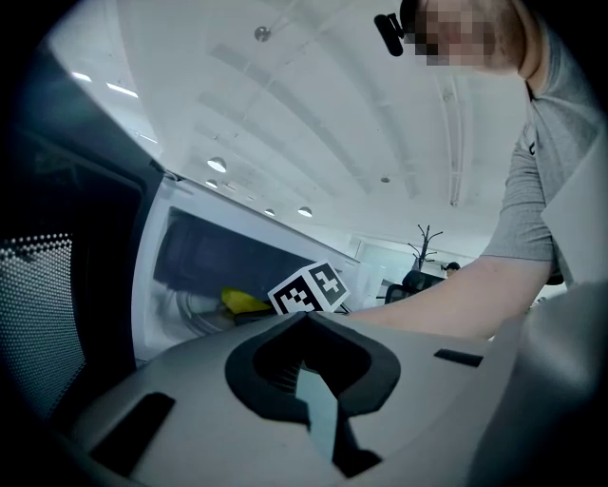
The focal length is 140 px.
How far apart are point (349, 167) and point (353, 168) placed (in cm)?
16.0

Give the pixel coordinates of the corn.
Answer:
[245,301]

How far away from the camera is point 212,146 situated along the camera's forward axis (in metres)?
3.998

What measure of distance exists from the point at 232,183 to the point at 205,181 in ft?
4.056

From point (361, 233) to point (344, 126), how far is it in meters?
3.156

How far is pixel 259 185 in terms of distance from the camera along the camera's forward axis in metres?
6.246

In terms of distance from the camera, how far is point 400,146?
227.3cm

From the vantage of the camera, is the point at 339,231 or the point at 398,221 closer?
the point at 398,221

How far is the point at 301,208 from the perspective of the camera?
4.816m

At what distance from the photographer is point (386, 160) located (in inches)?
113.01

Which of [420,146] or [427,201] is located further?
[427,201]

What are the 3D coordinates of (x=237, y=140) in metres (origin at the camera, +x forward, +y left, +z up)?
(3.632, 2.109, 3.157)

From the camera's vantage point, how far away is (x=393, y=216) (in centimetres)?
395.4

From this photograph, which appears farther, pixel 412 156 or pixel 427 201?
pixel 427 201

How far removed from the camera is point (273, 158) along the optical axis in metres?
4.258

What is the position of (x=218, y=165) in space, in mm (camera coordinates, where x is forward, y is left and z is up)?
(2866, 2074, 1821)

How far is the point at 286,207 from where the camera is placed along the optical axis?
23.134ft

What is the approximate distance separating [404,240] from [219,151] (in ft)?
22.327
